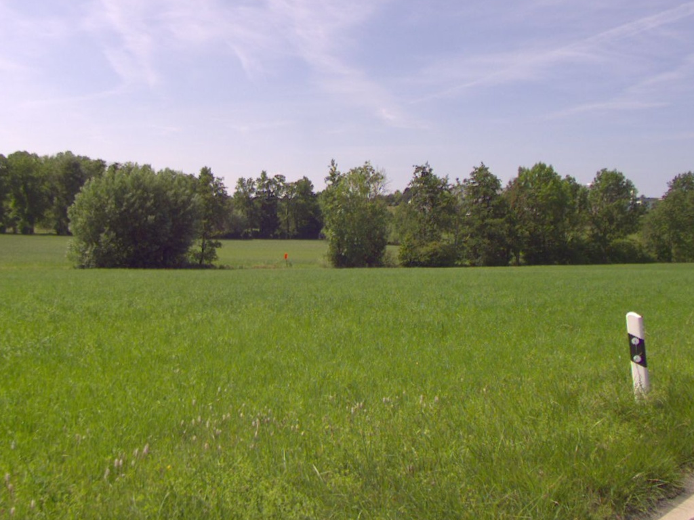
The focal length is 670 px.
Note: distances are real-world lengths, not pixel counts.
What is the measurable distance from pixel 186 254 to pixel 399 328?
6473cm

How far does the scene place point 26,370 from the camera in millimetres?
6605

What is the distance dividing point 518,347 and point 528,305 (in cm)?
856

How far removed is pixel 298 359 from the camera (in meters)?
8.17

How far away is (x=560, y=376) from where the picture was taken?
8.09 m

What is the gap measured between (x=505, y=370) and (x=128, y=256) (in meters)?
65.1

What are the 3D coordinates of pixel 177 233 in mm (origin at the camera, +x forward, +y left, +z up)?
(72163, 18566, 2773)

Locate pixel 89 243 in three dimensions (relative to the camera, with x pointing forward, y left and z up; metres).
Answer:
(67.77, 27.02, 1.70)

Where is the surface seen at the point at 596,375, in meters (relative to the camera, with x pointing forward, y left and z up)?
(8.07, -2.76, -1.25)

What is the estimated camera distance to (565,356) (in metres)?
9.42

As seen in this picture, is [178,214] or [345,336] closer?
[345,336]

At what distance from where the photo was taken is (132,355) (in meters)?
7.74

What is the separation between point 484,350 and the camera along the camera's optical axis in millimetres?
9783

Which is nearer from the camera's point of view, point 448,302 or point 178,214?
point 448,302

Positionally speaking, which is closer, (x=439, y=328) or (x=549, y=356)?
(x=549, y=356)

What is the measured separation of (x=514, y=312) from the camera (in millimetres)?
15467

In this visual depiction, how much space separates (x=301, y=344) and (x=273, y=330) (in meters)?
1.48

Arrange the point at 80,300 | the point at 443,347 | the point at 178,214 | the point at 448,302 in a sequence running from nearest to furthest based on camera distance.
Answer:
the point at 443,347 → the point at 80,300 → the point at 448,302 → the point at 178,214

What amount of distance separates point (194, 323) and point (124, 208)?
205 ft

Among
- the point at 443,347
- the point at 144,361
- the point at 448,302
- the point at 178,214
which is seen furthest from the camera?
the point at 178,214

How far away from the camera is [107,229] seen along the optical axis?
66.5m

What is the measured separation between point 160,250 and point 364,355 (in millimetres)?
66560

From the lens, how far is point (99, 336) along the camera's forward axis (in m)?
9.25
